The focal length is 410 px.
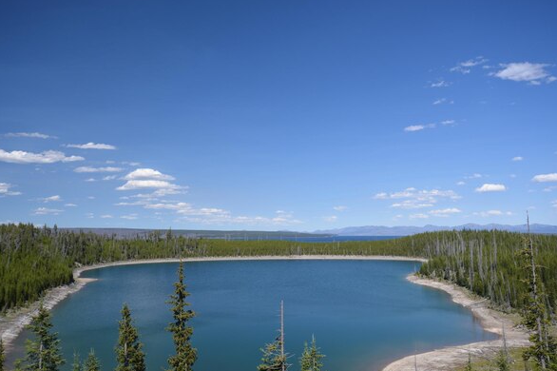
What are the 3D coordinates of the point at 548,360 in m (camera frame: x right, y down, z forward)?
(22.13, 14.26, 33.24)

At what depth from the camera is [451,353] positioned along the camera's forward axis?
2610 inches

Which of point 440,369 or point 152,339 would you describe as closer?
point 440,369

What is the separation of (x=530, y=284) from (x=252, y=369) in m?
41.7

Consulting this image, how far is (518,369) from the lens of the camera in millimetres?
55597

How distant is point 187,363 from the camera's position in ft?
111

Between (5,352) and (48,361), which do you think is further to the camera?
(5,352)

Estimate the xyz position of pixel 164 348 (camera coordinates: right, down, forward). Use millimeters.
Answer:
(-19825, 28432, 71077)

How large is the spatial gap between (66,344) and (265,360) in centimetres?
5980

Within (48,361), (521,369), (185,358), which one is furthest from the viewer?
(521,369)

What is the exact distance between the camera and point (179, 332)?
113ft

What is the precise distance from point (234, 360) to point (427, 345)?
35.0 meters

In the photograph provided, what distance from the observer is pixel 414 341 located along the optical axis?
255 ft

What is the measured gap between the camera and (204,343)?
75121 millimetres

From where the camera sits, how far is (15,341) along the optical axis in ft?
246

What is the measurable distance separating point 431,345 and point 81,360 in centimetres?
5926

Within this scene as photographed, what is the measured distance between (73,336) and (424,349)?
2606 inches

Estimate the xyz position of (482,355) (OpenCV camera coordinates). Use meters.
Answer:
(32.18, 26.76, 64.15)

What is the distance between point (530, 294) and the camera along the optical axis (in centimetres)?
3334

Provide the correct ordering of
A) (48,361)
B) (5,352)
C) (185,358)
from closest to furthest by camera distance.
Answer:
1. (185,358)
2. (48,361)
3. (5,352)

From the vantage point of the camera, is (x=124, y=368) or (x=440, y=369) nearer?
(x=124, y=368)

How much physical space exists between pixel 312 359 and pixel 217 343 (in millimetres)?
39171

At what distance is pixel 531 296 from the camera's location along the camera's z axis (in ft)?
111
